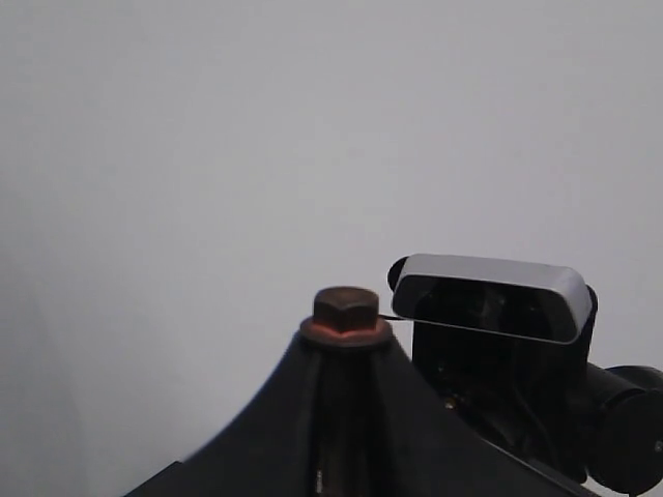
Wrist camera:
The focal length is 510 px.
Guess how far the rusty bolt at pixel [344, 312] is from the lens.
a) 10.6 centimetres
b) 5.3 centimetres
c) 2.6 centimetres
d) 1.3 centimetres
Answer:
a) 10.6 centimetres
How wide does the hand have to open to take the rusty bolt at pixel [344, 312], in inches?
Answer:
0.6 inches
